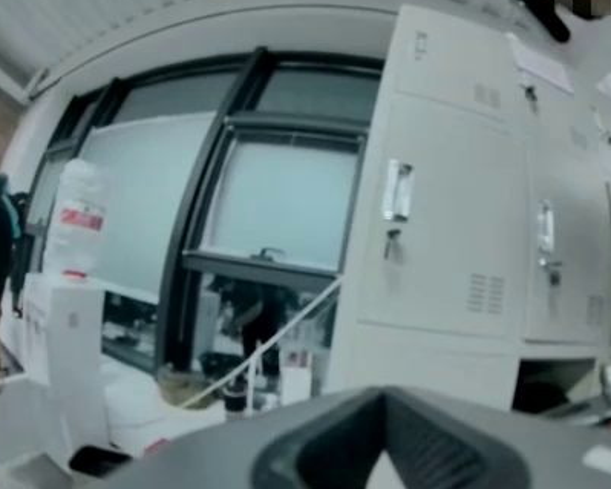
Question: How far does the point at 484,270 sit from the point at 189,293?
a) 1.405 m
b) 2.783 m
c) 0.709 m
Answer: a

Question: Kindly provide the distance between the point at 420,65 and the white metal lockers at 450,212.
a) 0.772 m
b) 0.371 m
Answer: b

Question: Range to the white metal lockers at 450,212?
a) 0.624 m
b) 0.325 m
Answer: b

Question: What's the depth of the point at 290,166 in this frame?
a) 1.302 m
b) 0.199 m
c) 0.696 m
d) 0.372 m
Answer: a

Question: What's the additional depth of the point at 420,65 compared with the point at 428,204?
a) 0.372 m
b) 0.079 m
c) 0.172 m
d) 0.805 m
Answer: b

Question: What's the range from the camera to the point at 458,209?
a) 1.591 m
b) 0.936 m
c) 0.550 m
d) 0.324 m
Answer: d

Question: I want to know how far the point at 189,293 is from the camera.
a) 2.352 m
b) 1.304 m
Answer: b

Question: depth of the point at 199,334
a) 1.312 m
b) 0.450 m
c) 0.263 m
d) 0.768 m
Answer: a

